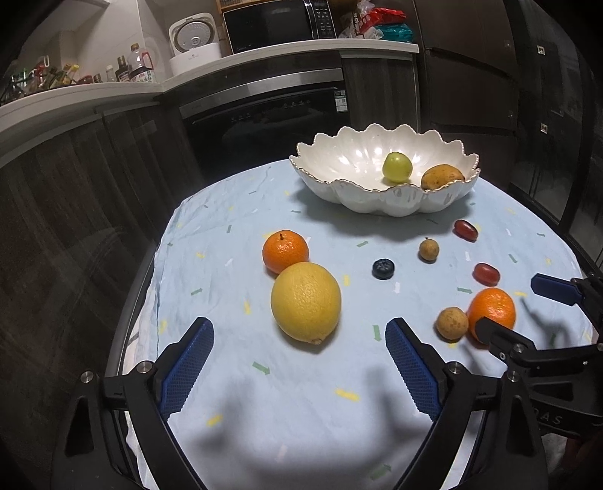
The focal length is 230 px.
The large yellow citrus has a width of 50 millimetres.
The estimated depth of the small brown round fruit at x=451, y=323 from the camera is 139 millimetres.
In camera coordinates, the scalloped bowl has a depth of 389 millimetres.
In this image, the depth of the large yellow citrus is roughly 152 millimetres.
